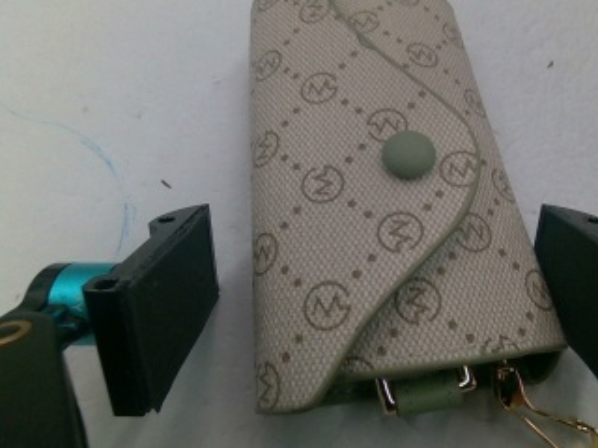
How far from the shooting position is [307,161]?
8.6cm

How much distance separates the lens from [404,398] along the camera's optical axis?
75mm

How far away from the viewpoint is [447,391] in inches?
2.90

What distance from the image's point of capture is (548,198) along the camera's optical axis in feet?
0.372

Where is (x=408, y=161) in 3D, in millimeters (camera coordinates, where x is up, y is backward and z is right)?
(13, -80, 22)

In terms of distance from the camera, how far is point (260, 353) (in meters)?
0.075

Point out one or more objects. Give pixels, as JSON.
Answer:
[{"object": "beige patterned pouch", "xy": [380, 213]}]

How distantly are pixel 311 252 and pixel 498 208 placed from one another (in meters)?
0.043

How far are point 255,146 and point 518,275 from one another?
2.55 inches

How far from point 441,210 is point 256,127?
0.048 metres

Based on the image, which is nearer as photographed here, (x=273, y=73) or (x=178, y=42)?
(x=273, y=73)

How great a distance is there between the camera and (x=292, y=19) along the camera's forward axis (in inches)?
4.24

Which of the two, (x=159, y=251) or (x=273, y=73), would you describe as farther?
(x=273, y=73)

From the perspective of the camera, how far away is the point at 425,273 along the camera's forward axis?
0.249 feet

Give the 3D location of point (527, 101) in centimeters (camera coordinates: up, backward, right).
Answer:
(4.2, -13.1, 7.8)

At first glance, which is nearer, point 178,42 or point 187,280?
point 187,280

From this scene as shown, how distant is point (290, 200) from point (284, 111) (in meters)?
0.024

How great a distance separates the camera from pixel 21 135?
0.424 feet
